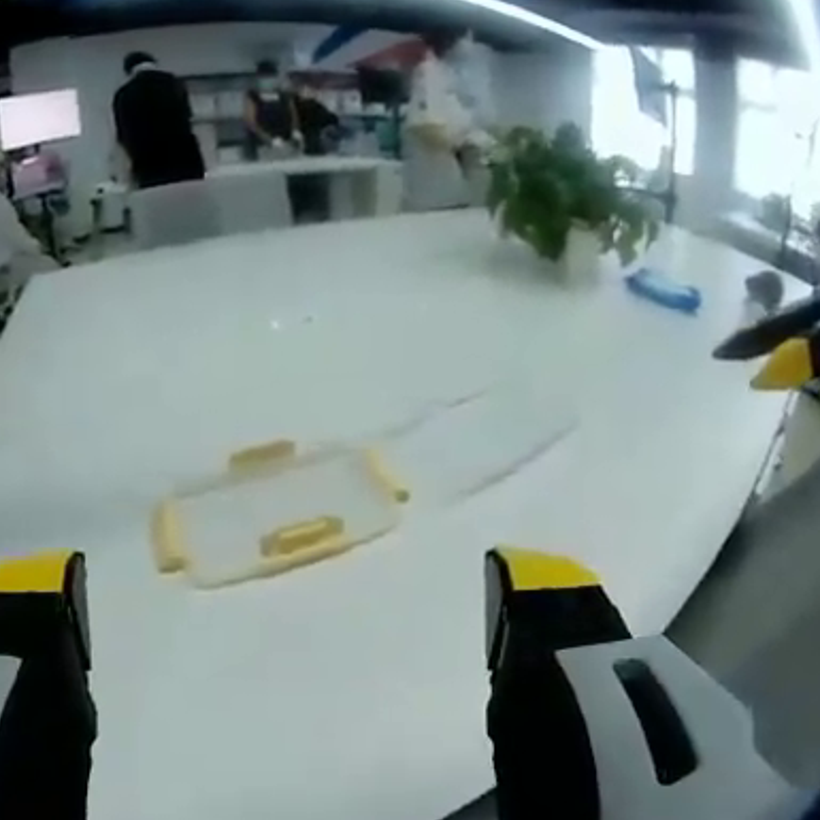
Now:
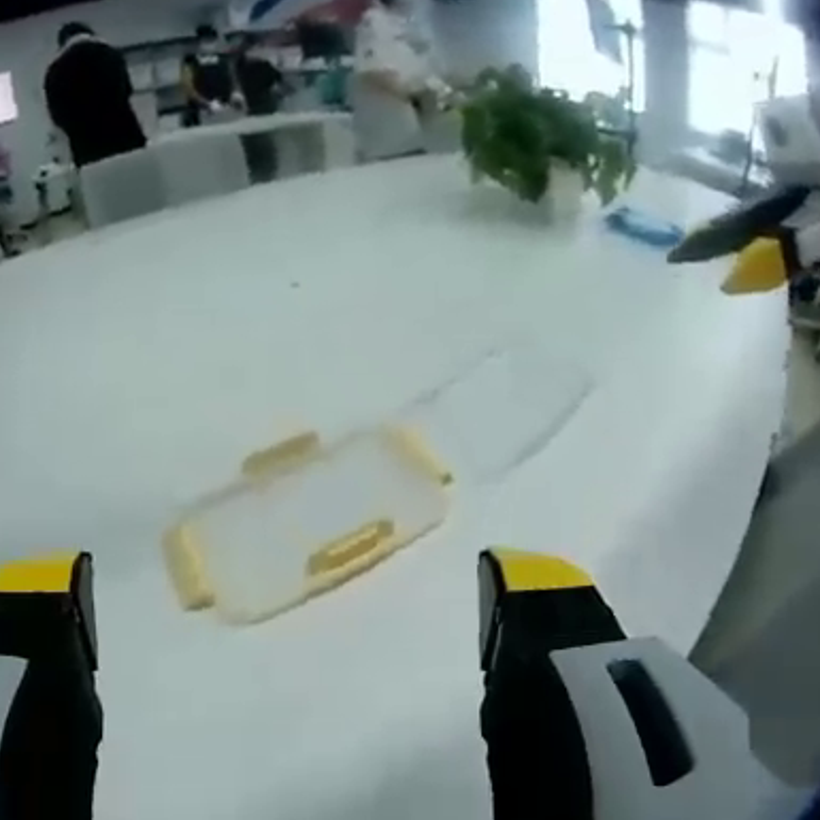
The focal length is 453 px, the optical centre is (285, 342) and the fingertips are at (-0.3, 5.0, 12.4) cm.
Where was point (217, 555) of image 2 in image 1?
[193, 531]
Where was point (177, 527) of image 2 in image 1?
[163, 505]
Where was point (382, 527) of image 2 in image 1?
[331, 523]
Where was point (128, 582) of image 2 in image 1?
[117, 544]
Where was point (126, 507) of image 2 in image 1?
[127, 485]
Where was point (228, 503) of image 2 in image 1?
[208, 493]
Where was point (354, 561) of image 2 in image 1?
[303, 548]
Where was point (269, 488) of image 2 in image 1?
[244, 485]
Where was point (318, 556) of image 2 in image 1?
[271, 537]
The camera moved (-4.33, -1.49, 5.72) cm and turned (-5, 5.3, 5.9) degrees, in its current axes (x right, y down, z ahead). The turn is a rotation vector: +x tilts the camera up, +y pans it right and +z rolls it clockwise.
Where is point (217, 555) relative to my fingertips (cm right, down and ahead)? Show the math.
In image 1: (193, 531)
Lens distortion: significant, but it mostly cancels in the depth
Without the rotation = (193, 531) rotated by (5, -5.3, -5.9) degrees = (170, 500)
Parallax in y = 500 − 555 = -55 px
Pixels from centre = 500 − 342 = 158 px
Depth = (focal length × move down − pixels from centre × move ahead) ÷ parallax = (453 × (-1.49) − 158 × 5.72) ÷ (-55) = (-674.97 − 903.76) ÷ (-55) = -1578.73 ÷ (-55) = 28.7 cm
Right of the camera ≈ -4.7 cm
Down from the camera ≈ 14.8 cm
Offset = (right, down, depth) − fingertips = (-4.7, 14.8, 28.7) − (-0.3, 5.0, 12.4) = (-4.4, 9.8, 16.3) cm
Between the fingers? no
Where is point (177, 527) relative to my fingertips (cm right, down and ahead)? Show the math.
In image 1: (163, 505)
Lens distortion: significant, but it mostly cancels in the depth
Without the rotation = (163, 505) rotated by (5, -5.3, -5.9) degrees = (137, 479)
Parallax in y = 479 − 527 = -48 px
Pixels from centre = 479 − 342 = 137 px
Depth = (focal length × move down − pixels from centre × move ahead) ÷ parallax = (453 × (-1.49) − 137 × 5.72) ÷ (-48) = (-674.97 − 783.64) ÷ (-48) = -1458.61 ÷ (-48) = 30.4 cm
Right of the camera ≈ -7.8 cm
Down from the camera ≈ 13.4 cm
Offset = (right, down, depth) − fingertips = (-7.8, 13.4, 30.4) − (-0.3, 5.0, 12.4) = (-7.5, 8.4, 18.0) cm
Between the fingers? no
